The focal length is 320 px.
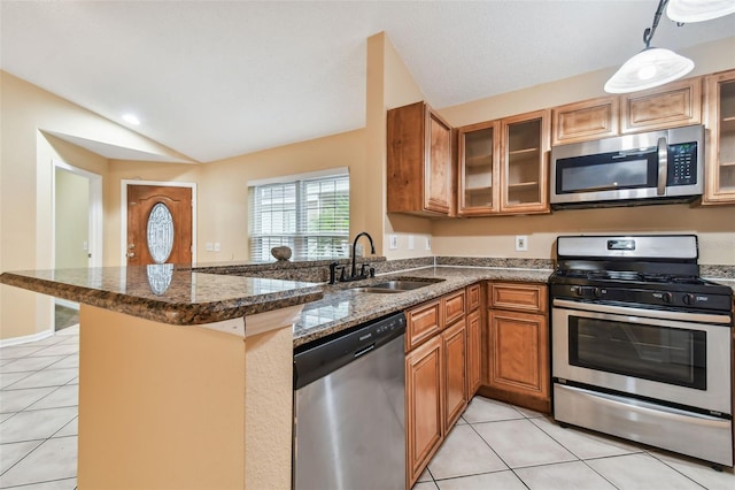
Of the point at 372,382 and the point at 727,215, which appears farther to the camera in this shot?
the point at 727,215

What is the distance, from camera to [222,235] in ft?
16.3

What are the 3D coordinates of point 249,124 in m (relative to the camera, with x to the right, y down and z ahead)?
(-1.41, -1.44, 3.81)

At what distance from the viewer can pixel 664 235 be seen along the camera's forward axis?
2201 millimetres

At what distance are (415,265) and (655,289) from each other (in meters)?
1.59

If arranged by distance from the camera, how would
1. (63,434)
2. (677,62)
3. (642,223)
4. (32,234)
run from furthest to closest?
1. (32,234)
2. (642,223)
3. (63,434)
4. (677,62)

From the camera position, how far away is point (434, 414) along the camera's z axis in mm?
1635

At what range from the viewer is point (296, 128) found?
12.4 ft

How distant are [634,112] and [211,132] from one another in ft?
14.2

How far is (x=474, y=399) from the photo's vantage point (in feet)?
7.77

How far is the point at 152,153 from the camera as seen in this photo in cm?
454

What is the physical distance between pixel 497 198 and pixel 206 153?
4.22 meters

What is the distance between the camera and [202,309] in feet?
1.61

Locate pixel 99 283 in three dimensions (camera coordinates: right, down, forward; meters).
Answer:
(-0.59, 0.08, 0.69)

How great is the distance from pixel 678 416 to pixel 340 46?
322 centimetres

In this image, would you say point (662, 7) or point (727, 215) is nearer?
point (662, 7)

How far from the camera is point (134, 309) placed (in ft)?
1.75

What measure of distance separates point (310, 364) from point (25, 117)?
4621 mm

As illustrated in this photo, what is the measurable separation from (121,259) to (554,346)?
5677mm

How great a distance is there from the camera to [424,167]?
226 cm

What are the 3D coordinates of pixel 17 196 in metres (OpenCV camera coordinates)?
(-3.68, -0.51, 3.34)

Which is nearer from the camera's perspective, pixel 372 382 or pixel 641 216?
pixel 372 382

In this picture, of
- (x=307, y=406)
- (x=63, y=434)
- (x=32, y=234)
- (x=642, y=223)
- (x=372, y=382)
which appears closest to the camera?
(x=307, y=406)
